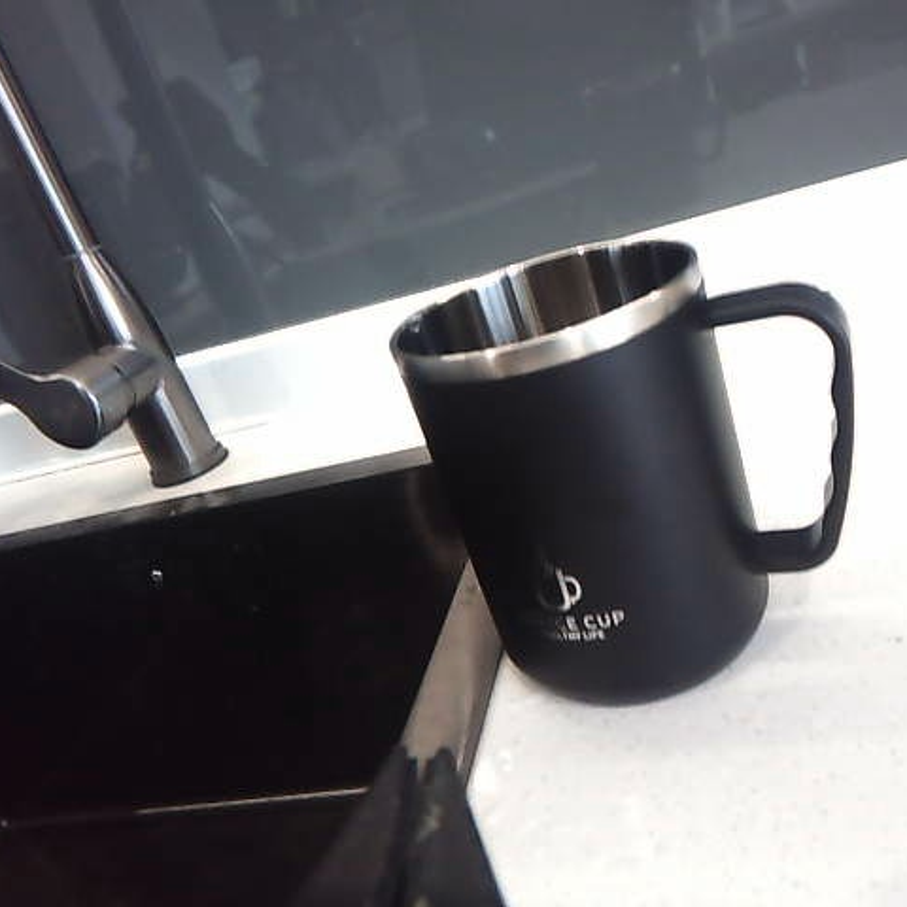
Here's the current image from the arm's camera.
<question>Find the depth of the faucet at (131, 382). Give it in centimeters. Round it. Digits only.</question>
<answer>48</answer>
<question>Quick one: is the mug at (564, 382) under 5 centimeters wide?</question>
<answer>No.</answer>
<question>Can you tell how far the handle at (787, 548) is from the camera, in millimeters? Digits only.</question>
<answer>232</answer>
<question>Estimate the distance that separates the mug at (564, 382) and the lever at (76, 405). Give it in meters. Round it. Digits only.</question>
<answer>0.35</answer>
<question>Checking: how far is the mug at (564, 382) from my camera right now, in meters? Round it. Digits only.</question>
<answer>0.19</answer>
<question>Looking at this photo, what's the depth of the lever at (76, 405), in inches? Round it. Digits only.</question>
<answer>18</answer>
